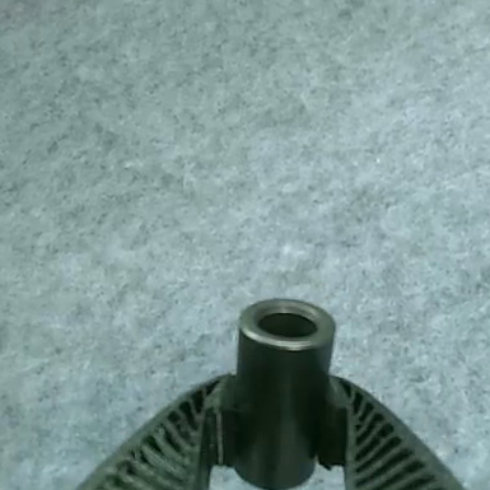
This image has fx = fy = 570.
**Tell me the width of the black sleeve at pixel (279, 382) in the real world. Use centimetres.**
2.0 cm

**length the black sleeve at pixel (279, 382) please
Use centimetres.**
3.9 cm

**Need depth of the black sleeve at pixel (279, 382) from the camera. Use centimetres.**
10.8 cm

